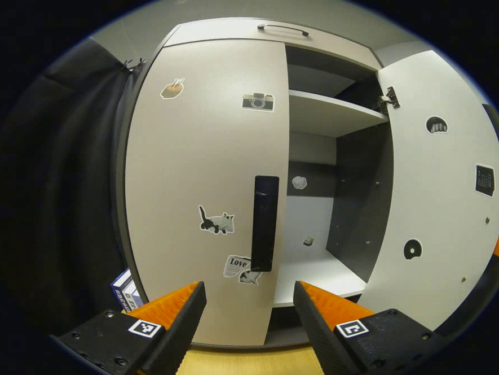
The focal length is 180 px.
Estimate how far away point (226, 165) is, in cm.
24.2
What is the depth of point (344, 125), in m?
0.39
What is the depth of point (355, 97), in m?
0.35
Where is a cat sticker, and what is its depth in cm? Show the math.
Pixel: (217, 225)
Endpoints: (200, 218), (233, 226)
Size in pixels = sqrt((233 - 200)^2 + (226 - 218)^2) = 34 px
Actual size: about 5.0 cm
Depth = focal length * actual size / size in pixels = 180 * 5.0 / 34 = 26.5 cm
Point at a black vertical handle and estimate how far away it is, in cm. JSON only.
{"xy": [266, 182], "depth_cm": 21.0}
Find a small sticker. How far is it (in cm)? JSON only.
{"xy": [237, 261], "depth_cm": 27.0}
